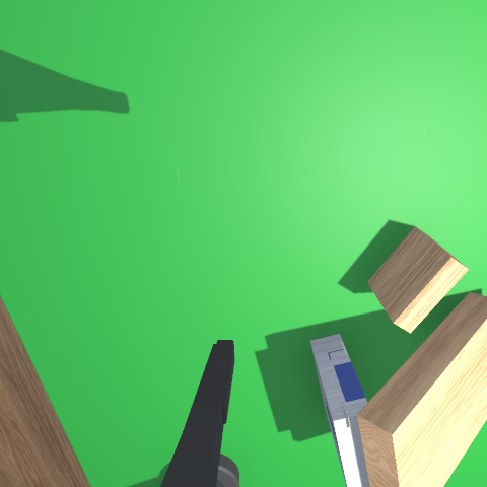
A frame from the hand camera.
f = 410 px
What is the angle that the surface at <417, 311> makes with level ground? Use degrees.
0 deg
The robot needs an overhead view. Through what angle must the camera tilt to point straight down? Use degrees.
23 deg
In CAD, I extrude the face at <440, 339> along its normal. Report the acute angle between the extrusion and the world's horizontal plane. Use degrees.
0 deg
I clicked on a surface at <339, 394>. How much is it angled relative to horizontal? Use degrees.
90 deg
